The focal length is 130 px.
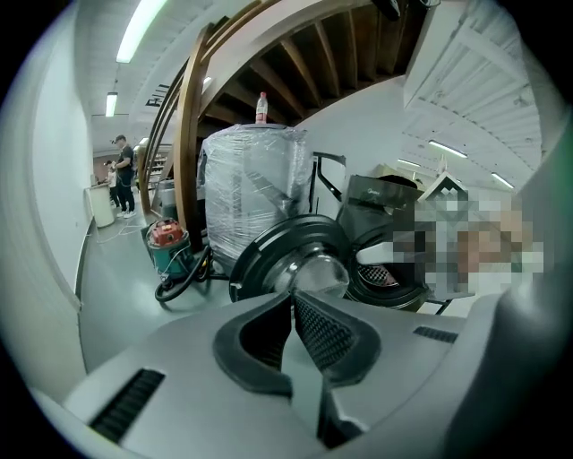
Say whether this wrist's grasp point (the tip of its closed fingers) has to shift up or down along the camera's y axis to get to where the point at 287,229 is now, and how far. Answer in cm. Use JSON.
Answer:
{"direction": "up", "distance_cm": 4.8}

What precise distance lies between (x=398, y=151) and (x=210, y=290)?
2.545m

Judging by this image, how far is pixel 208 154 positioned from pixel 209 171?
106mm

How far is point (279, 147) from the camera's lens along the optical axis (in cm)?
61.9

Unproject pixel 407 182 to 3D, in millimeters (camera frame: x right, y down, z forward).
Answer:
(639, -237, 553)

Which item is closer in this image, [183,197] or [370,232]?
[370,232]

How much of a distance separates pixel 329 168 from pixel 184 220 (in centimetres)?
149.0

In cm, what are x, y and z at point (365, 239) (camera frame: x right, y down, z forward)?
(34.3, 5.6, 54.0)

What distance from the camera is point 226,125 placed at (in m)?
1.160

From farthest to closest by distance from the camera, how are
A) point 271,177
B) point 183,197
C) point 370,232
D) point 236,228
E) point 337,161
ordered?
1. point 337,161
2. point 183,197
3. point 236,228
4. point 271,177
5. point 370,232

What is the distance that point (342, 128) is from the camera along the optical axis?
1469mm

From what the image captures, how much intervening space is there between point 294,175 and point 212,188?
514 mm

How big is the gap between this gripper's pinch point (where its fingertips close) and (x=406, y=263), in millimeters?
148

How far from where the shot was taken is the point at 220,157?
0.678 meters

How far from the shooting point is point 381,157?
1.438m

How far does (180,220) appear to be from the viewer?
1081mm

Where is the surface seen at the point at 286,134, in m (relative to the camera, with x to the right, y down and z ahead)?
(-0.001, -0.462, 0.598)

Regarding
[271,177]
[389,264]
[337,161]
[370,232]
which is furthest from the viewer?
[337,161]

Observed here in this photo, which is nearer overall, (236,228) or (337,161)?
(236,228)

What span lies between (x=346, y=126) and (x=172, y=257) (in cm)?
230.2

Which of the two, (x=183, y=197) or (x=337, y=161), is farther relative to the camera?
(x=337, y=161)

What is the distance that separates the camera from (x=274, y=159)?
641 millimetres

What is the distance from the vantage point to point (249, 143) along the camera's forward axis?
0.624 m

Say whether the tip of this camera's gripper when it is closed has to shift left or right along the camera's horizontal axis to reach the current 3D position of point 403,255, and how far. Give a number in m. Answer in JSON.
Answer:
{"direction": "right", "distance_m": 0.137}

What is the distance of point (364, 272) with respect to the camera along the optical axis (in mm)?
658

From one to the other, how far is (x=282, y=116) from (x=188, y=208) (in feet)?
5.184

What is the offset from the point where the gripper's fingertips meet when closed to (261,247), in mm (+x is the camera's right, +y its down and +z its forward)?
(-74, 0, 232)
